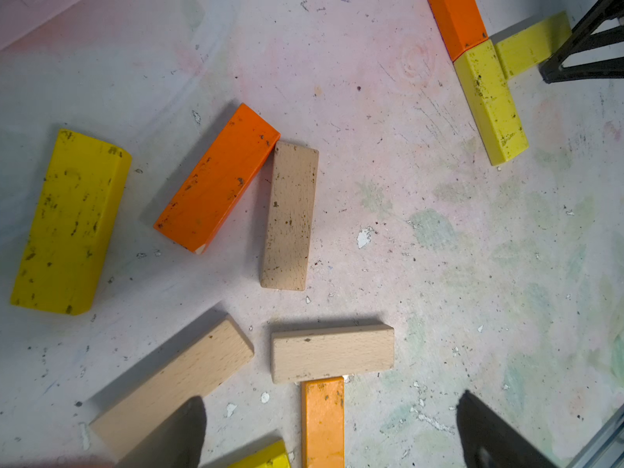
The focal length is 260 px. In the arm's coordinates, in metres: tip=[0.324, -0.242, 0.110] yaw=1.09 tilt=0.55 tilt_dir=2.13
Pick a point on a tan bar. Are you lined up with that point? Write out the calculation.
Tan bar: at (331, 353)
Where the gripper would land: (293, 329)
Gap right in the picture: about 0.025 m
Gap up in the picture: about -0.016 m
Picture right, in the arm's axes = (cos(yaw), sin(yaw)) = (cos(1.09), sin(1.09)) = (0.462, 0.887)
Picture up, in the arm's axes = (-sin(yaw), cos(yaw)) = (-0.887, 0.462)
Move = gap right * picture right + gap up * picture up = 0.025 * (0.462, 0.887) + (-0.016) * (-0.887, 0.462) = (0.026, 0.015) m
Target = tip + move = (0.324, -0.242) + (0.026, 0.015) = (0.350, -0.227) m
Length of the move = sqrt(0.026^2 + 0.015^2) = 0.030 m
Lined up (within 0.02 m)? 0.030 >= 0.02, so no
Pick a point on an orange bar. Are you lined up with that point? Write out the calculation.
Orange bar: at (323, 421)
Where the gripper would land: (293, 329)
Gap right in the picture: about 0.020 m
Gap up in the picture: about -0.060 m
Picture right, in the arm's axes = (cos(yaw), sin(yaw)) = (cos(1.09), sin(1.09)) = (0.462, 0.887)
Picture up, in the arm's axes = (-sin(yaw), cos(yaw)) = (-0.887, 0.462)
Move = gap right * picture right + gap up * picture up = 0.020 * (0.462, 0.887) + (-0.060) * (-0.887, 0.462) = (0.062, -0.010) m
Target = tip + move = (0.324, -0.242) + (0.062, -0.010) = (0.386, -0.252) m
Length of the move = sqrt(0.062^2 + (-0.010)^2) = 0.063 m
Lined up (within 0.02 m)? 0.063 >= 0.02, so no
